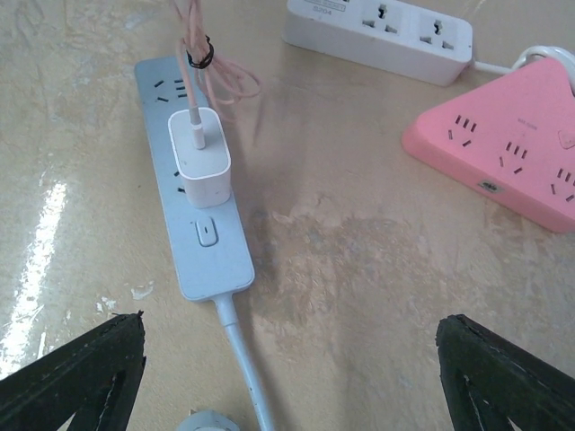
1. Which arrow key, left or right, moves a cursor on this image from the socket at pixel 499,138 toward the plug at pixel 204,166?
left
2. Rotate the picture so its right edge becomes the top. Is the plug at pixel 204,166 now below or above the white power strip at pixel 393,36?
below
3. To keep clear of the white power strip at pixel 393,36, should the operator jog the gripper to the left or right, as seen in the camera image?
left
